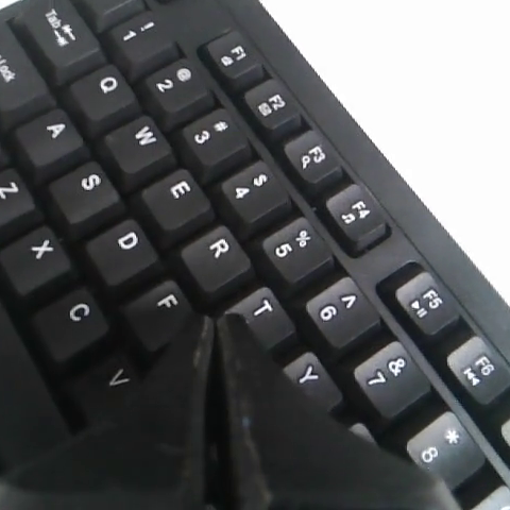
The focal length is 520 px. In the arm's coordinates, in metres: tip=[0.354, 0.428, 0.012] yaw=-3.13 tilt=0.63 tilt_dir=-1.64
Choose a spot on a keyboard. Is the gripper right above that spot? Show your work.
Keyboard: at (96, 172)
Spot straight below the gripper: (213, 381)
Error right in the image: about -0.031 m
Error up in the image: about 0.052 m
Image right, in the arm's axes = (cos(yaw), sin(yaw)) = (cos(-3.13), sin(-3.13)) = (-1.000, -0.012)
Image up, in the arm's axes = (-sin(yaw), cos(yaw)) = (0.012, -1.000)
Move = error right * image right + error up * image up = -0.031 * (-1.000, -0.012) + 0.052 * (0.012, -1.000) = (0.032, -0.052) m
Target = tip + move = (0.354, 0.428) + (0.032, -0.052) = (0.386, 0.376) m
Distance to move = sqrt(0.032^2 + (-0.052)^2) = 0.061 m
Lined up (within 0.02 m)? 0.061 >= 0.02, so no
